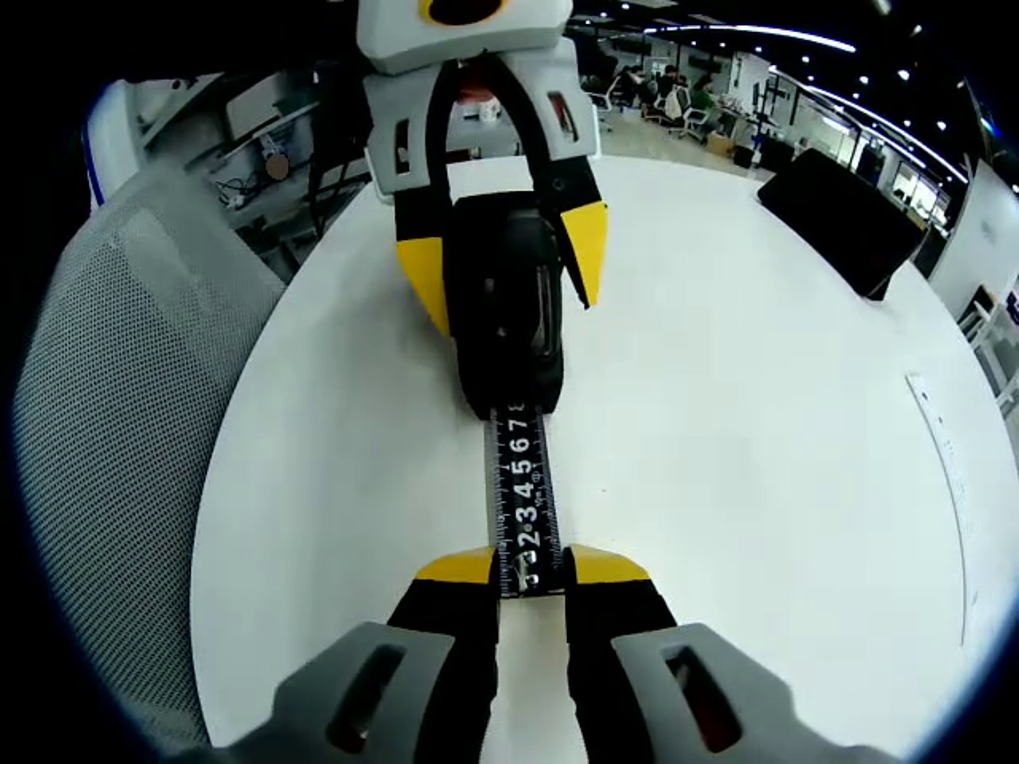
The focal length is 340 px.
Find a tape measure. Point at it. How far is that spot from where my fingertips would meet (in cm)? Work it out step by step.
Where the fingertips would meet: pixel (531, 545), depth: about 12.5 cm
Tape measure: pixel (529, 545), depth: about 11.8 cm
Ahead = object depth - fingertip depth = 11.8 - 12.5 = -0.7 cm
Right of the fingertips: about -0.1 cm
Down from the fingertips: about -0.4 cm
Distance = sqrt(ahead^2 + right^2 + down^2) = sqrt((-0.7)^2 + (-0.1)^2 + (-0.4)^2) = 0.8 cm
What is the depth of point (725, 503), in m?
0.128
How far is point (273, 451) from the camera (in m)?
0.154
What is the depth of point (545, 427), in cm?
15.7
